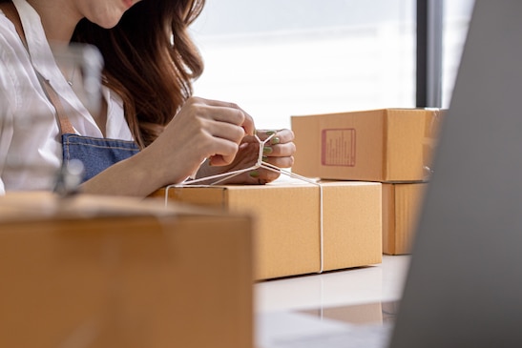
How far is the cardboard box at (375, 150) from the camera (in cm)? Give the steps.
Edge pixels: (295, 145), (433, 145)
Actual size: about 22.2 cm
Size in pixels = 433 - 295 = 138 px
Focal length: about 720 px
Distance = focal length * actual size / size in pixels = 720 * 22.2 / 138 = 115.8 cm
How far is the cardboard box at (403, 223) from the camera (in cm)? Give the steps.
Edge pixels: (402, 182), (402, 254)
Actual size: about 11.5 cm
Size in pixels = 254 - 182 = 72 px
Distance = focal length * actual size / size in pixels = 720 * 11.5 / 72 = 115.0 cm
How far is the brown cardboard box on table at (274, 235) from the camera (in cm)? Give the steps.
Edge pixels: (168, 197), (381, 184)
Actual size: about 25.7 cm
Size in pixels = sqrt((381 - 168)^2 + (197 - 184)^2) = 213 px
Distance = focal length * actual size / size in pixels = 720 * 25.7 / 213 = 86.9 cm
